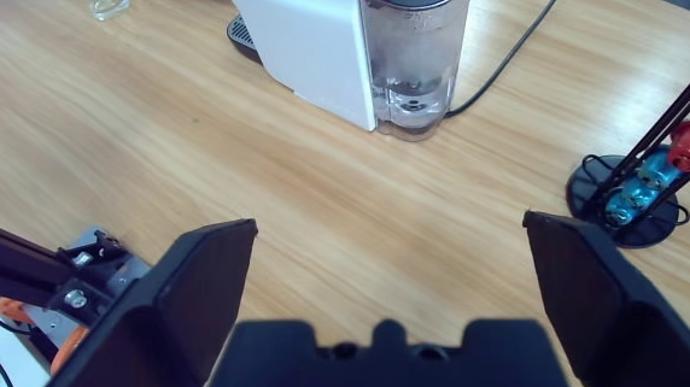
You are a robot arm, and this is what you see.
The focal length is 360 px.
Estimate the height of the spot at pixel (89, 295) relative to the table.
0.031 m.
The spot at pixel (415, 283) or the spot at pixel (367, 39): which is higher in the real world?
The spot at pixel (367, 39).
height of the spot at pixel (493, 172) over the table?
0.000 m.
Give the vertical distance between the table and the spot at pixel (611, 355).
0.265 m.
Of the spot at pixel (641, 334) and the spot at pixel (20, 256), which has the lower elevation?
The spot at pixel (20, 256).
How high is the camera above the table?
0.351 m.
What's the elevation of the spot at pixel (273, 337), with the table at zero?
0.293 m.
